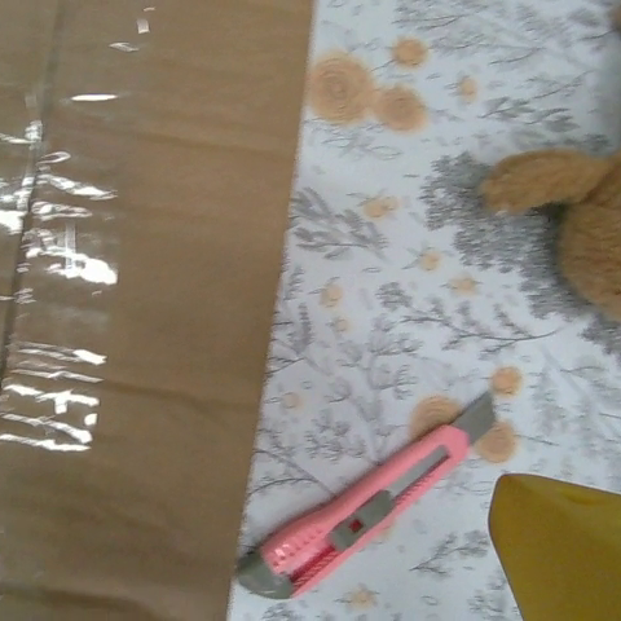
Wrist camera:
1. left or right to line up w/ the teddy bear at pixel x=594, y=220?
right
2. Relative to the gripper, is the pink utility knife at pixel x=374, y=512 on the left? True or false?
false
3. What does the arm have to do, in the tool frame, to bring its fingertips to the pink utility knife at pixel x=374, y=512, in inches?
3.2 inches to the right, 6.3 inches down, 5.7 inches forward
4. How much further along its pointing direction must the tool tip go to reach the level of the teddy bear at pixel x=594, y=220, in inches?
8.3 inches
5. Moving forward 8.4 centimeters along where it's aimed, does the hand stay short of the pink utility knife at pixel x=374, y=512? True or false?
true
